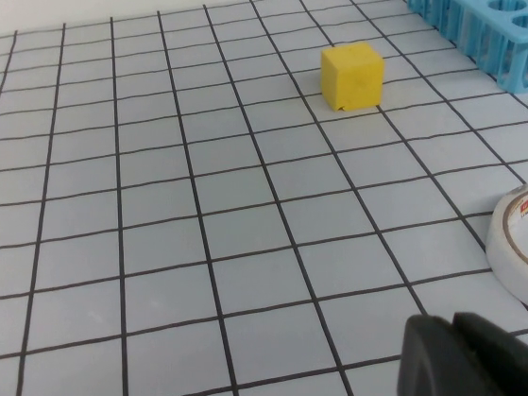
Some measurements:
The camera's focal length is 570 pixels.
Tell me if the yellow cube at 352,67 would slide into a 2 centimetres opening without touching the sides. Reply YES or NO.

NO

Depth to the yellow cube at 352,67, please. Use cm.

43.4 centimetres

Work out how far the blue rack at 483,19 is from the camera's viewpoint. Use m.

0.450 metres

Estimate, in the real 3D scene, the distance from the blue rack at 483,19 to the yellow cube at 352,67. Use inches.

4.4 inches

